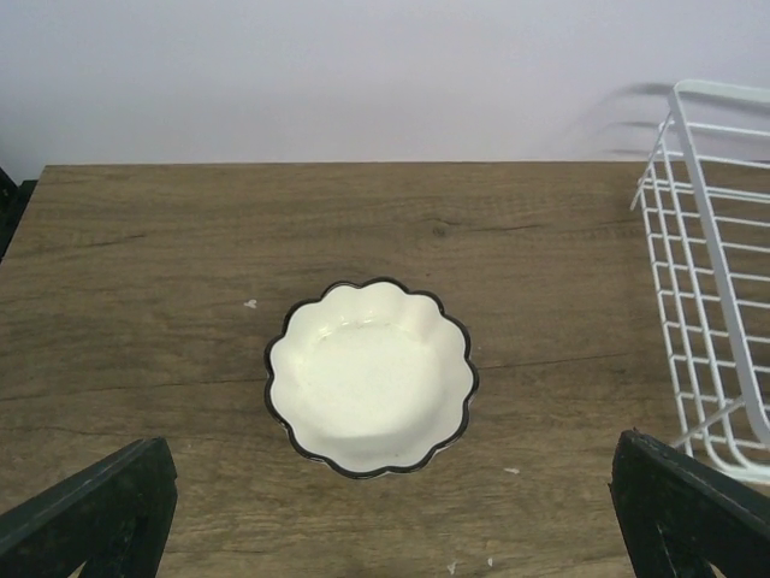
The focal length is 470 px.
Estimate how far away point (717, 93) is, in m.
0.434
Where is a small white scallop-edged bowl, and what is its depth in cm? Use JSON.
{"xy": [371, 391], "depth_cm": 34.0}
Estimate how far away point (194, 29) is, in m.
0.355
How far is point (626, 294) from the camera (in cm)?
40.9
